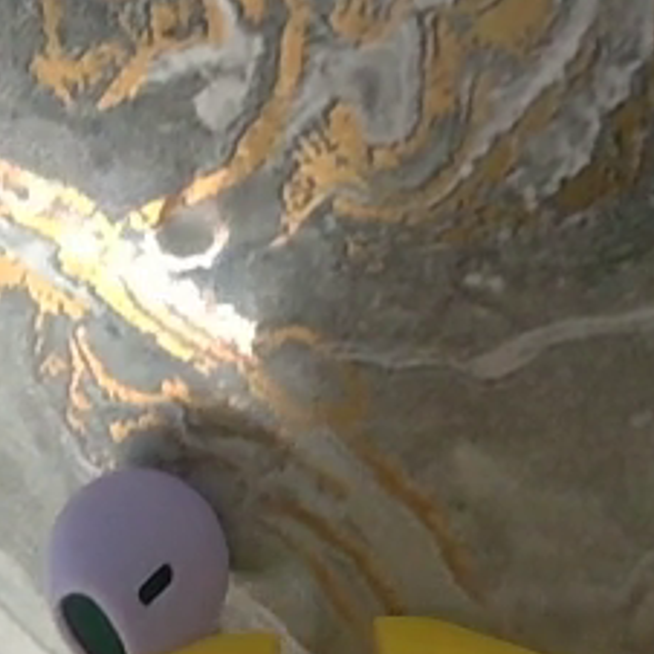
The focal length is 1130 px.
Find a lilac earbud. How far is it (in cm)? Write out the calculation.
Location: (140, 565)
Edges: (50, 592), (220, 535)
Apparent size = √((220 - 50)² + (592 - 535)²) = 179 px
Real size ≈ 1.4 cm
Distance from the camera = focal length · real size / apparent size = 1130 · 1.4 / 179 = 8.8 cm
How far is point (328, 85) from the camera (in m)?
0.080
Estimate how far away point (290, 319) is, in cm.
8.7
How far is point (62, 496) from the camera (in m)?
0.100
